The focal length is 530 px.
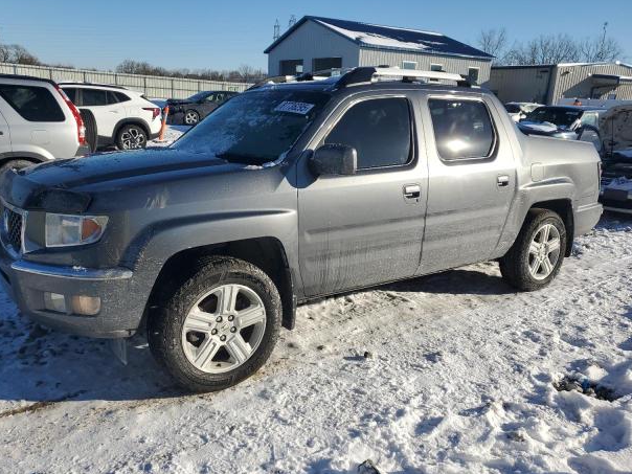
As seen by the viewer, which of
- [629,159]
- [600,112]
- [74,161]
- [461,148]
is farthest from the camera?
[600,112]

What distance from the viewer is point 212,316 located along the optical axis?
3.10 metres

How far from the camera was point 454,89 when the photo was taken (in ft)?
14.3

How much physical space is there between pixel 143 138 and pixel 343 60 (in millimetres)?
19225

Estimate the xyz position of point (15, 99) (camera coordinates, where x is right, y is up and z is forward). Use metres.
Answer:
(-4.03, 1.84, 7.14)

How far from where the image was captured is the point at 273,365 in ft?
11.6

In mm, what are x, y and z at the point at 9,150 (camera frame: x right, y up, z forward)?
(-4031, 1144, 7010)

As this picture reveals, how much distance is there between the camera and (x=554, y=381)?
336 cm

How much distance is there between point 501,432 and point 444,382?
0.55 meters

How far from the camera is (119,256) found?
2.81m

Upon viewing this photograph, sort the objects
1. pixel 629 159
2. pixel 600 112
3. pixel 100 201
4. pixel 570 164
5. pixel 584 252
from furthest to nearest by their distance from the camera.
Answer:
pixel 600 112 > pixel 629 159 > pixel 584 252 > pixel 570 164 > pixel 100 201

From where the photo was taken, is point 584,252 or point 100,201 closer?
point 100,201

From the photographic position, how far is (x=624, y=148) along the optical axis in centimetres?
973

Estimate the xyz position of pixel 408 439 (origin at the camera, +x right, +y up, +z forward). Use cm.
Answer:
(48, -104, 273)

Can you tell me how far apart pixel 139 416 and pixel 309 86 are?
2521mm

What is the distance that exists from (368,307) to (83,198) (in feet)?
8.31

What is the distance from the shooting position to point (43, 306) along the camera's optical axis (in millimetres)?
2882

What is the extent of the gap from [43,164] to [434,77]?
3006 millimetres

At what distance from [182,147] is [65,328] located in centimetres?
171

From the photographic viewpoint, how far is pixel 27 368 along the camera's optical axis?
131 inches

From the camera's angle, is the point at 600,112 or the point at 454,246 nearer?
the point at 454,246

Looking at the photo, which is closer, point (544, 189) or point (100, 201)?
point (100, 201)

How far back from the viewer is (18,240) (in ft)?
10.2
